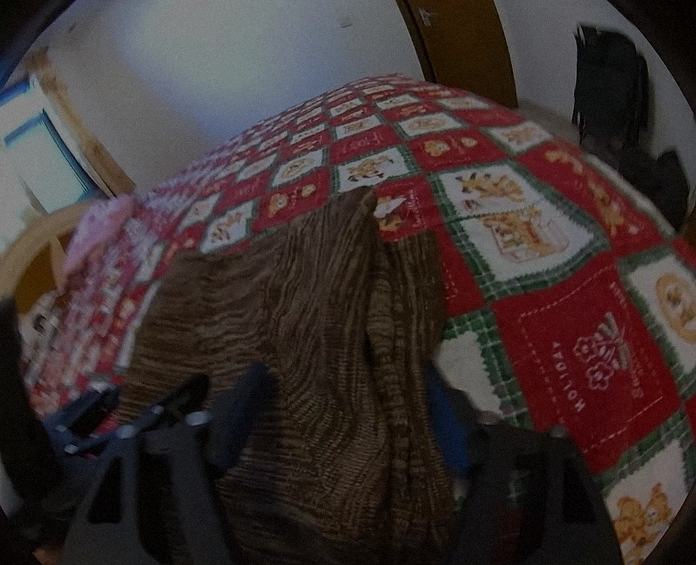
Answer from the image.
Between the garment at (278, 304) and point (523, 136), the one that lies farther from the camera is point (523, 136).
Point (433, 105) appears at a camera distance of 0.346m.
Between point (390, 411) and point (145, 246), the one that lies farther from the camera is point (145, 246).
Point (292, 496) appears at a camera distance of 0.080m.
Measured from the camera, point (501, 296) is 0.118m away.
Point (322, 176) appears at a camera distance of 0.294m.
